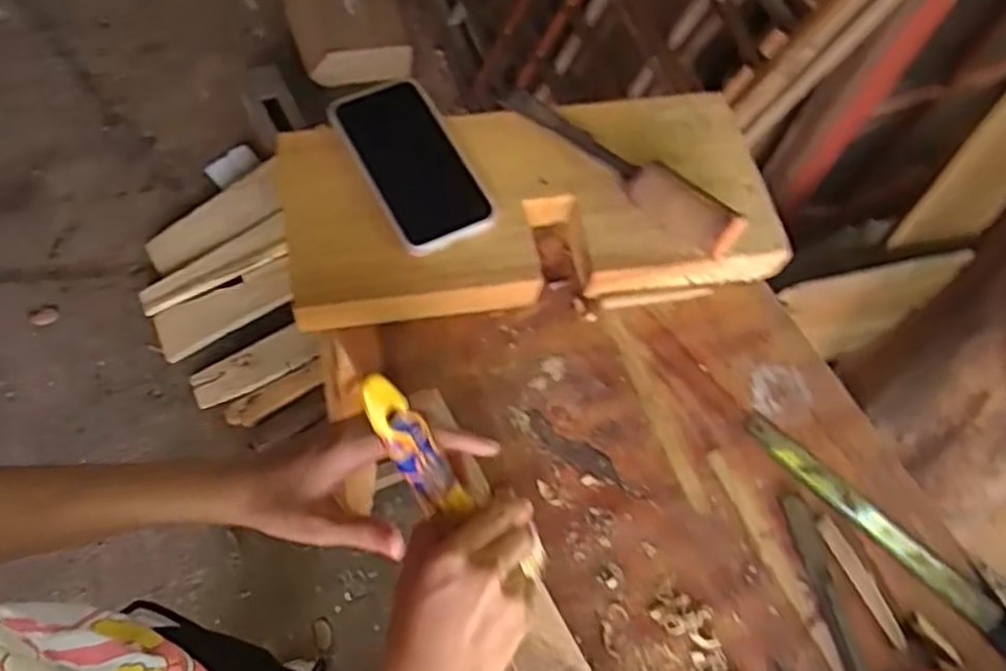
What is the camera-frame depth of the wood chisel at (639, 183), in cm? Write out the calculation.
Edges: (503, 92), (733, 244)
True span across the line of sight ≈ 21.0 cm
Span in the image = √((733 - 503)² + (244 - 92)²) = 276 px
Focal length ≈ 750 px
Depth = focal length × true span / span in the image = 750 × 21.0 / 276 = 57.1 cm
